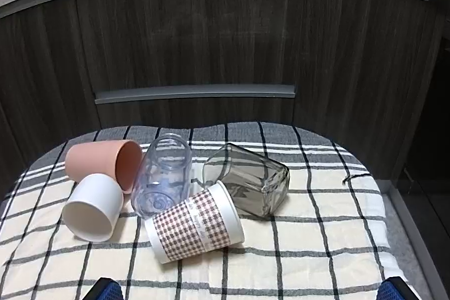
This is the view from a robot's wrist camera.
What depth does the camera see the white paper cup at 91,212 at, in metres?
It's about 0.321 metres away.

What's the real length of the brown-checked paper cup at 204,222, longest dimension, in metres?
It comes to about 0.095 metres.

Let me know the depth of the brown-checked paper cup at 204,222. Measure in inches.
Looks like 12.2 inches.

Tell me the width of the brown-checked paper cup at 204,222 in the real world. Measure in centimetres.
Looks like 5.8 centimetres.

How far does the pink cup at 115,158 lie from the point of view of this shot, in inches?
14.6 inches.

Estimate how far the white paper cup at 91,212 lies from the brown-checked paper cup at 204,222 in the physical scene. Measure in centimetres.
Roughly 13.7 centimetres.

